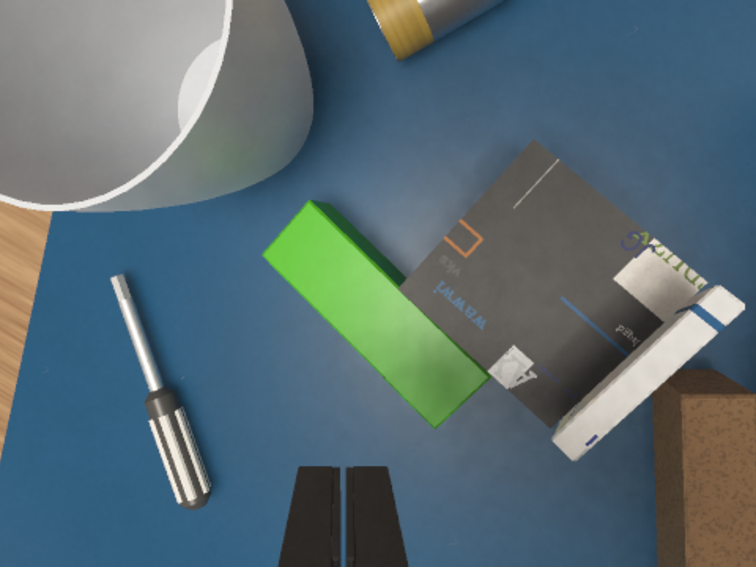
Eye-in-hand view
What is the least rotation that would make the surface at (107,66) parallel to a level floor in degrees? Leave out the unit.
79

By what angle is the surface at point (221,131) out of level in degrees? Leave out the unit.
88

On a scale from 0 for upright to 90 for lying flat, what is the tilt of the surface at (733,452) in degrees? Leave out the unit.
90

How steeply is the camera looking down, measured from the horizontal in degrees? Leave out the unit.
78

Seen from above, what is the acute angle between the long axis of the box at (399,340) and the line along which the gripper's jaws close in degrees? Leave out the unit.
43

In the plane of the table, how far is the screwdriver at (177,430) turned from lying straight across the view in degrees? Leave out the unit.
70

